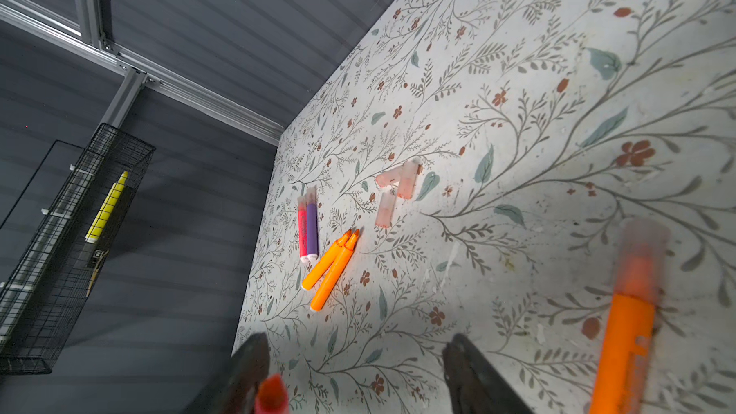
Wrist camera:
Q1. For someone looking through this camera's viewfinder, is the orange pen at (624, 336) on their left or right?
A1. right

Q2. A lid slides in horizontally and hides the orange pen at (624, 336) only after hiding the purple pen at (310, 227). From which side of the image does it enter: left or right?
A2. left

Q3. If someone denied that the orange pen at (624, 336) is nearer the camera than the purple pen at (310, 227), would they be right or wrong?
A3. wrong

